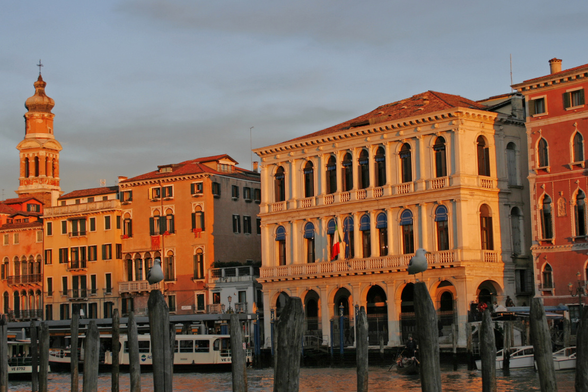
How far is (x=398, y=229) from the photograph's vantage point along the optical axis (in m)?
47.0

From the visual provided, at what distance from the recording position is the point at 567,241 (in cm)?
4146

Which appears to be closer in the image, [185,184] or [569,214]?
[569,214]

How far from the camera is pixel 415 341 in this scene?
41937 mm

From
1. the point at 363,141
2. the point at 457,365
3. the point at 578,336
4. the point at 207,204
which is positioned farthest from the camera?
the point at 207,204

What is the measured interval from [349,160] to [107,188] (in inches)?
815

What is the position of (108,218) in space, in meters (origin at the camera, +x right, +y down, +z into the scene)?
(-11.44, 1.41, 62.66)

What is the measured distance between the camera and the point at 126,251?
61538 mm

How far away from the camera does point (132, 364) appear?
59.6ft

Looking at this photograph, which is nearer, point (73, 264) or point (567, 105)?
point (567, 105)

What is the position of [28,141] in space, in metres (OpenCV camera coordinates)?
(-20.41, -4.21, 78.13)

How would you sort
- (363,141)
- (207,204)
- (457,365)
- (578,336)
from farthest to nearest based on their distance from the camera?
1. (207,204)
2. (363,141)
3. (457,365)
4. (578,336)

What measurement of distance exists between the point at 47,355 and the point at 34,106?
61.6 m

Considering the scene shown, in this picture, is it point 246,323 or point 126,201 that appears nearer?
point 246,323

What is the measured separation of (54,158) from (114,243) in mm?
19411

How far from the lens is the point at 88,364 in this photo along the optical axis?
13.6 m

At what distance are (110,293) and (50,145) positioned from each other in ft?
66.8

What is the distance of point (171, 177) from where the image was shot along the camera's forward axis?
59.3m

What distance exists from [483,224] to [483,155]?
3.14m

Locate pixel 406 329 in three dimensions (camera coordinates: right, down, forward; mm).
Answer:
(5161, 6110, 46217)

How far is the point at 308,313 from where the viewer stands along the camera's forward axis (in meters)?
51.7

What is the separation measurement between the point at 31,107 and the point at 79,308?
2277cm

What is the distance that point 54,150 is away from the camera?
78967 millimetres
